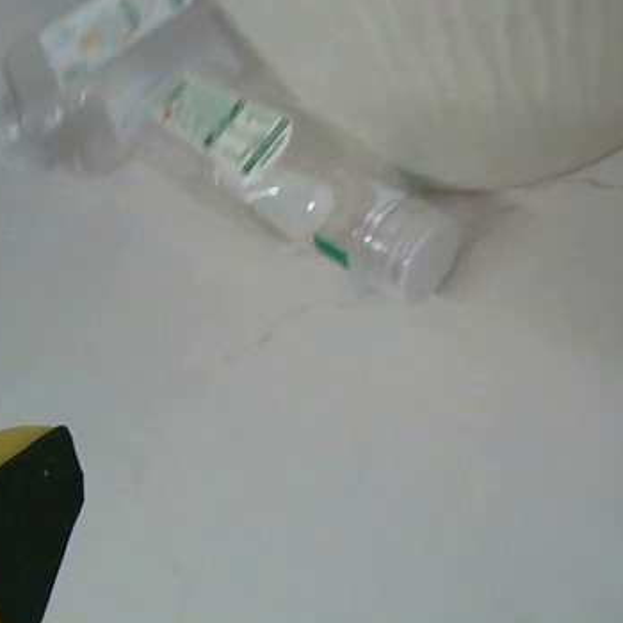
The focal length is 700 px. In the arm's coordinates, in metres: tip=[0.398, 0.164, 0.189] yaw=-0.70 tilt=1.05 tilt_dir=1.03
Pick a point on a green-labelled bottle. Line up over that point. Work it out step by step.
Green-labelled bottle: pixel (303, 187)
Where the gripper would land: (538, 575)
Offset right in the picture ~ -0.077 m
Offset up in the picture ~ 0.141 m
Picture right, in the arm's axes = (cos(yaw), sin(yaw)) = (cos(-0.70), sin(-0.70)) = (0.765, -0.644)
Picture up, in the arm's axes = (-sin(yaw), cos(yaw)) = (0.644, 0.765)
Move = offset right * picture right + offset up * picture up = -0.077 * (0.765, -0.644) + 0.141 * (0.644, 0.765) = (0.032, 0.157) m
New position = tip + move = (0.398, 0.164) + (0.032, 0.157) = (0.430, 0.321) m
Length of the move = sqrt(0.032**2 + 0.157**2) = 0.160 m
Lined up before the move (within 0.02 m)? 0.160 >= 0.02, so no
